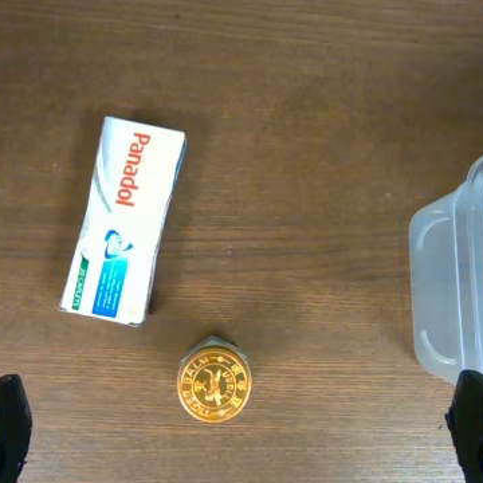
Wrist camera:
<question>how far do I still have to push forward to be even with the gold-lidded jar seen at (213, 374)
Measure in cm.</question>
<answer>I'd say 10.6 centimetres.</answer>
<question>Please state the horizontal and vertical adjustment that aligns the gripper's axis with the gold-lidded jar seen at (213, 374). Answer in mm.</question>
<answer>Move the gripper 15 millimetres to the left and 93 millimetres down.</answer>
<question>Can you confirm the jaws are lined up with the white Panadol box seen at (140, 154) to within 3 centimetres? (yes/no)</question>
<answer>No</answer>
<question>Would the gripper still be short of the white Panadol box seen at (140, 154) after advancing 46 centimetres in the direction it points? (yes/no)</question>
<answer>No</answer>
